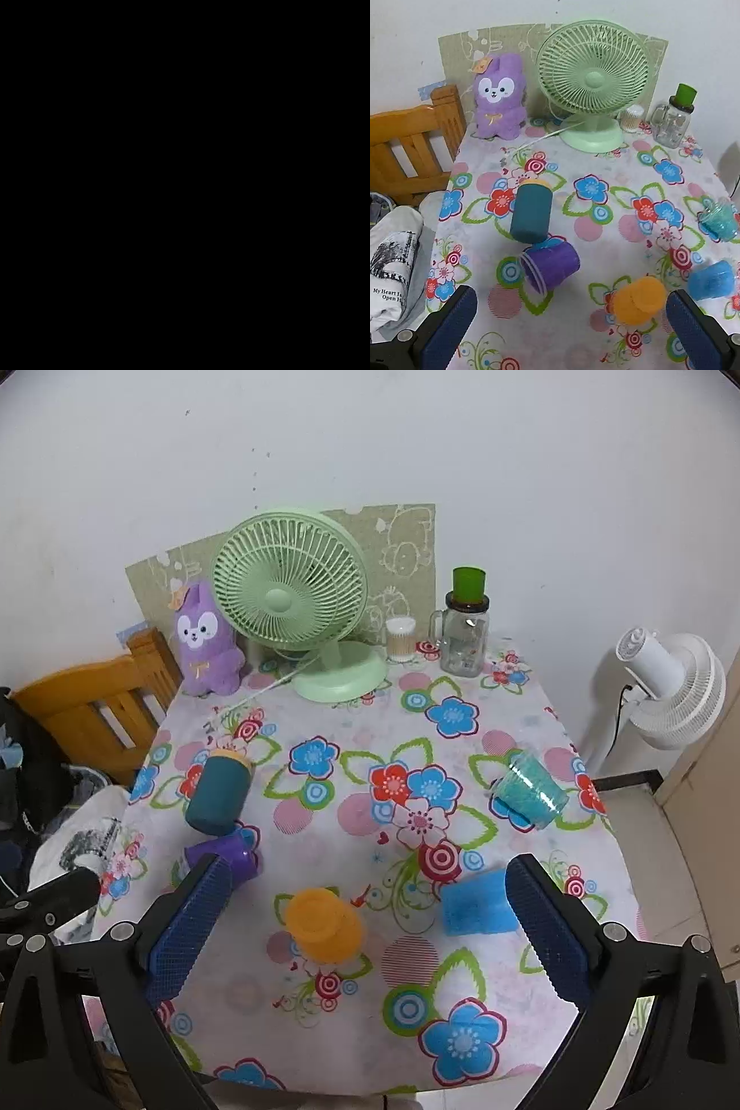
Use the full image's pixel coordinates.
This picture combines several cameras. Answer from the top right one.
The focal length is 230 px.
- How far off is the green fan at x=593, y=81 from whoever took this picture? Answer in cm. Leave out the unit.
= 38.3
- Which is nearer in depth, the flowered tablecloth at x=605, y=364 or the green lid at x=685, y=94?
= flowered tablecloth
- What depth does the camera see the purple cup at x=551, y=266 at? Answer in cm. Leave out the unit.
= 30.7
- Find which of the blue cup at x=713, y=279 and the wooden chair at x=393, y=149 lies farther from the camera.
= wooden chair
